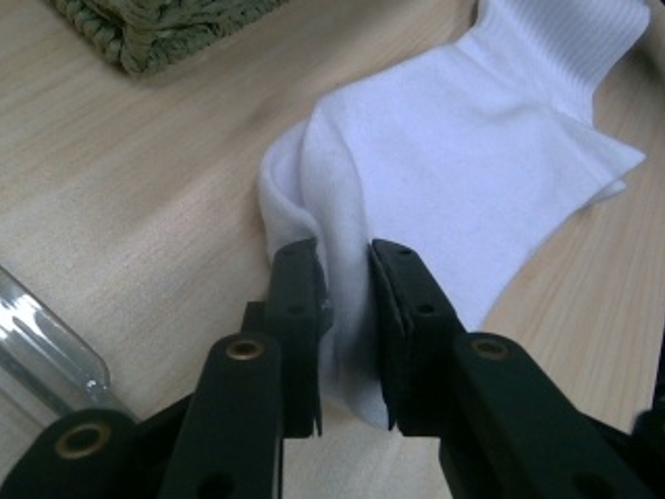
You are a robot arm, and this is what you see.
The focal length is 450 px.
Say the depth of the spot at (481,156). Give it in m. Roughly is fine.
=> 0.17 m
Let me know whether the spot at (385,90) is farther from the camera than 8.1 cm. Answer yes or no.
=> yes
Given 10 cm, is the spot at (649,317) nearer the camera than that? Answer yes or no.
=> no
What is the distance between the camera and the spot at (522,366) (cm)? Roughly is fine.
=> 7 cm
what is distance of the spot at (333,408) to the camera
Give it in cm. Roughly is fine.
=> 11 cm
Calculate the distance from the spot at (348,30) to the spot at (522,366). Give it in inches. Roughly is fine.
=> 6 in
